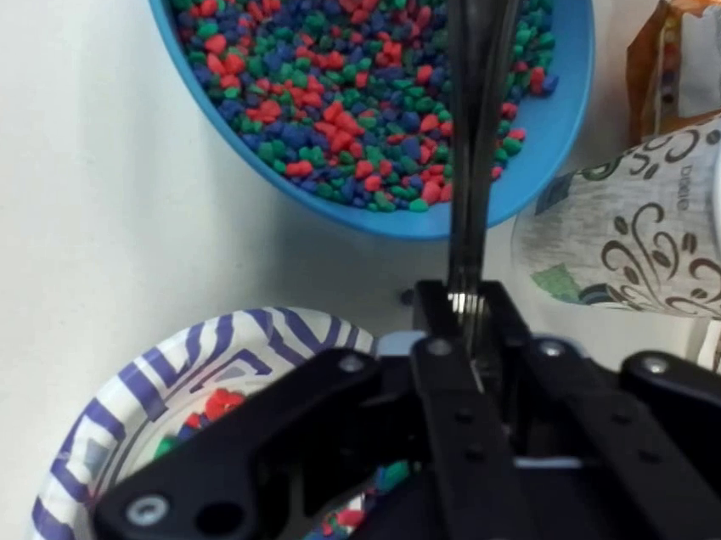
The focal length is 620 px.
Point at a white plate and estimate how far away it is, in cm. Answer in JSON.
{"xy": [81, 460], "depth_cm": 18.0}
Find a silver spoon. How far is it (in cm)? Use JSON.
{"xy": [475, 131], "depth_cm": 15.0}
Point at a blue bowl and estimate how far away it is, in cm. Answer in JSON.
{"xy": [543, 143], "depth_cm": 24.1}
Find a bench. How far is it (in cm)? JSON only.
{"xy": [9, 239], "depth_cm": 20.6}
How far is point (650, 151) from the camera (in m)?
0.244
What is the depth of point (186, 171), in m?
0.234
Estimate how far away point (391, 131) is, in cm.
24.2
